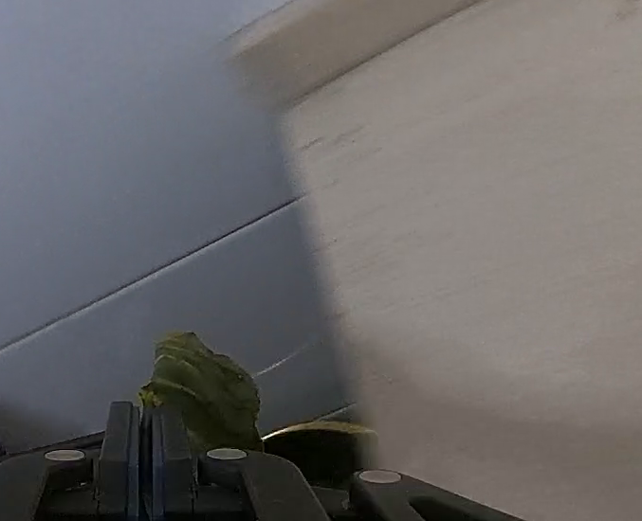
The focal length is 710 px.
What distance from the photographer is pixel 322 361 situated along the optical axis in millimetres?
540

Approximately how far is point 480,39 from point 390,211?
99 mm

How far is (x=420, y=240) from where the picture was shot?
26.8 centimetres

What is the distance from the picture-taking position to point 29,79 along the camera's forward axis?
12.50 inches

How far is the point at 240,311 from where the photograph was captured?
1.571 ft

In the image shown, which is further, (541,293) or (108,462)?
(541,293)

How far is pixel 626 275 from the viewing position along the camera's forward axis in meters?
0.222

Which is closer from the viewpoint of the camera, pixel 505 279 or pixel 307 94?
pixel 505 279

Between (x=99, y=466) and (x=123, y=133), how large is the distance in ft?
0.929

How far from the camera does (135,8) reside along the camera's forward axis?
0.305 m

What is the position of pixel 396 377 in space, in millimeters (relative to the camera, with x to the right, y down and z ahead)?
(27, 39, 239)

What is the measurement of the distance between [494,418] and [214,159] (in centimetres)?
22.4

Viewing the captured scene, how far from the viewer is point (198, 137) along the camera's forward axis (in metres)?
0.368

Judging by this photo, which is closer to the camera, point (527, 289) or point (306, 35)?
point (527, 289)

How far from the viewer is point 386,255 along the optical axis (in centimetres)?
27.1

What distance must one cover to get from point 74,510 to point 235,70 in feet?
0.941

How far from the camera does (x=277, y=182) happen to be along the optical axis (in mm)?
403

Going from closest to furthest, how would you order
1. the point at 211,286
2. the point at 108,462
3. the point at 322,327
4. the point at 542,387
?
the point at 108,462
the point at 542,387
the point at 211,286
the point at 322,327

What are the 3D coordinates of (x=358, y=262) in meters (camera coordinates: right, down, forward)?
(0.015, 0.001, 0.274)

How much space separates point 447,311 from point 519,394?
0.042m

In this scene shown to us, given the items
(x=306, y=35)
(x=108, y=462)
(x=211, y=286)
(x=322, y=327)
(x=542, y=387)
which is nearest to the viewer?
(x=108, y=462)

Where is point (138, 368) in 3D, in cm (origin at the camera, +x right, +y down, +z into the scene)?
(-13.2, 7.9, 50.5)
